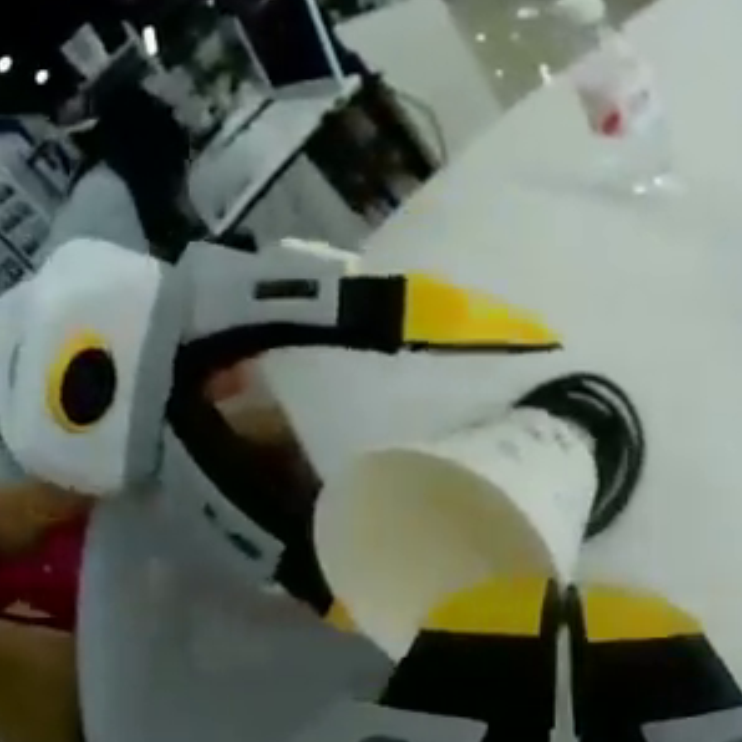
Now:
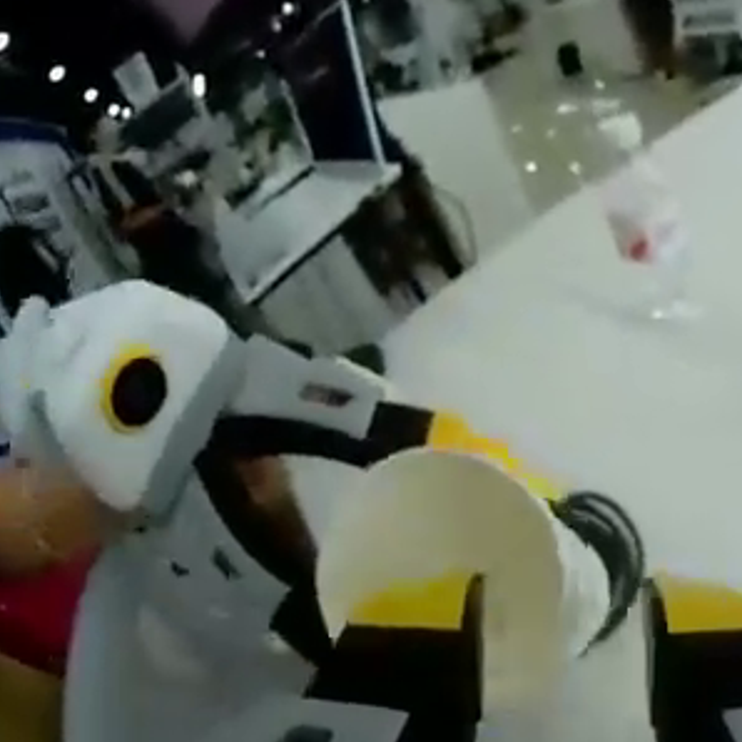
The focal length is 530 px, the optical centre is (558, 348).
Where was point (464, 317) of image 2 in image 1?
[438, 218]
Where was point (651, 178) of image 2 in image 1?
[619, 52]
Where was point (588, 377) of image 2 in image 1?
[571, 259]
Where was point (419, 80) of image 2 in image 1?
[375, 2]
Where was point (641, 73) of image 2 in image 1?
out of view
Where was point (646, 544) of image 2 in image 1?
[644, 423]
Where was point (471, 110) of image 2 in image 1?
[430, 22]
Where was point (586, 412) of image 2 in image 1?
[572, 294]
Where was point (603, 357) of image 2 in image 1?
[585, 238]
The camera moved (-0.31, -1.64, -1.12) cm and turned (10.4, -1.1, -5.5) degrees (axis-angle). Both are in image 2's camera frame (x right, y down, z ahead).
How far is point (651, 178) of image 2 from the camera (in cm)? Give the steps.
Match in image 1: (619, 52)
Lens distortion: too large to triangulate
Estimated depth ≈ 39.0 cm
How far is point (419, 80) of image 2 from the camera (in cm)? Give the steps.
Match in image 1: (375, 2)
Lens distortion: too large to triangulate
Estimated depth ≈ 432.5 cm
